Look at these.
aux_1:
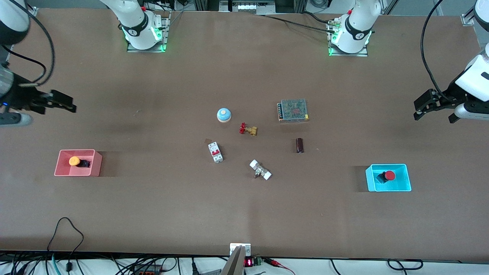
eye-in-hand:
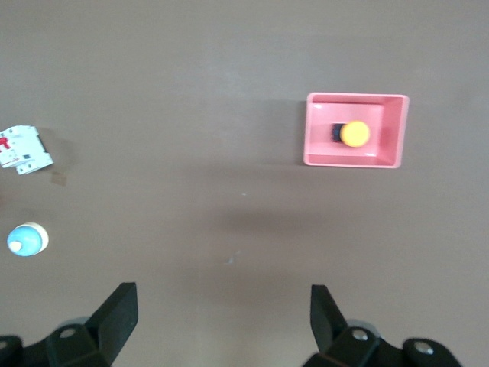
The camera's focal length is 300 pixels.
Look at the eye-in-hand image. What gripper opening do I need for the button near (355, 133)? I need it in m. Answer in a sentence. For the button near (355, 133), the width is 0.044 m.
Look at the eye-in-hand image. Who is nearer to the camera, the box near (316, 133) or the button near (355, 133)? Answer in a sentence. Of the box near (316, 133) and the button near (355, 133), the lower depth value goes to the button.
